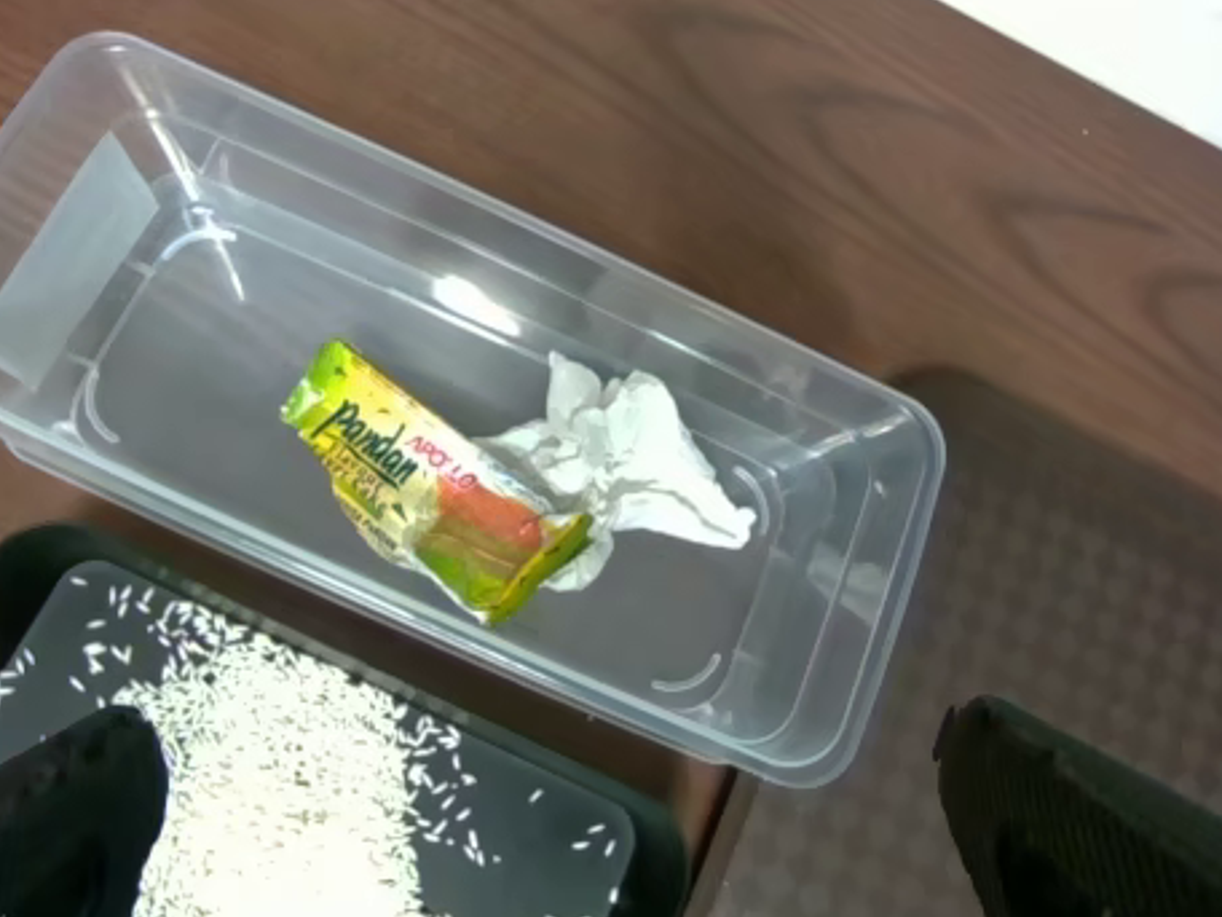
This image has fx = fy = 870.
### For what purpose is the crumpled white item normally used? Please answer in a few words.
Wiping or cleaning

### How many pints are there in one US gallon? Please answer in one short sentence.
There are eight pints in one US gallon.

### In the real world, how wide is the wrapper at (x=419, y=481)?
Roughly 5.5 centimetres.

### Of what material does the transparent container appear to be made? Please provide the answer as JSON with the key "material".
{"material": "plastic"}

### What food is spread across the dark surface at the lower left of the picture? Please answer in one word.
Rice

